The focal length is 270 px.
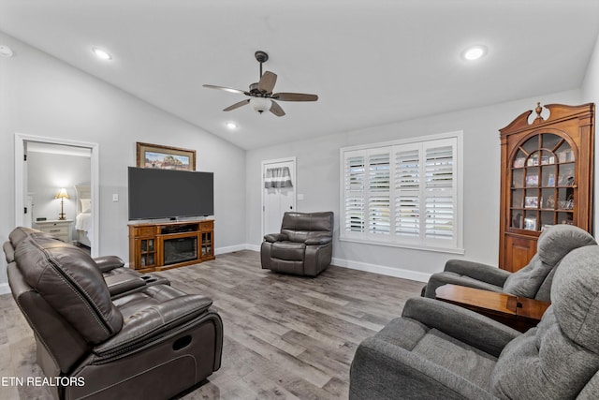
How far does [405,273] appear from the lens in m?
4.21

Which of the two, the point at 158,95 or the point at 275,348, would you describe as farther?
the point at 158,95

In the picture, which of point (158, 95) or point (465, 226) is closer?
point (465, 226)

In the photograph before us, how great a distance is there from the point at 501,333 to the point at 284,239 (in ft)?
12.4

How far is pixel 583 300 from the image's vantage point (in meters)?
0.75

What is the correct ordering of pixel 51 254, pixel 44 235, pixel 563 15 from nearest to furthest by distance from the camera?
pixel 51 254, pixel 44 235, pixel 563 15

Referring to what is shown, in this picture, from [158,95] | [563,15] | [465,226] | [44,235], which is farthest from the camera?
[158,95]

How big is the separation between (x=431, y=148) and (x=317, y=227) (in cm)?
226

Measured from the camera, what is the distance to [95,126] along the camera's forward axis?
4.43 metres

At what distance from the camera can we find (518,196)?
3.00 meters

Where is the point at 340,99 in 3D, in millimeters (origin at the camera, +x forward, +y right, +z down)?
(3842, 586, -1442)

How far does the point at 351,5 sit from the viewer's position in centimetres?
229

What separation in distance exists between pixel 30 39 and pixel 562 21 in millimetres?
6096

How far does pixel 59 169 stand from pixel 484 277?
8758 millimetres

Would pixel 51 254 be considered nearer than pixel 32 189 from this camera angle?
Yes

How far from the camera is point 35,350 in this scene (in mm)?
2277

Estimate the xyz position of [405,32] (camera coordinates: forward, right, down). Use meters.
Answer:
(2.49, 0.99, -1.57)

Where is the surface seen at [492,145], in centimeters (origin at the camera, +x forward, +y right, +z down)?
(352, 255, -72)

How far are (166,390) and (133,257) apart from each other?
370 centimetres

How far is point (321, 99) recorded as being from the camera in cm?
391

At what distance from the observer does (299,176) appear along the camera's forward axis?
561 cm

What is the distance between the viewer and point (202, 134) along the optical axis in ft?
19.1

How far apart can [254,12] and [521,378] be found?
3148 millimetres
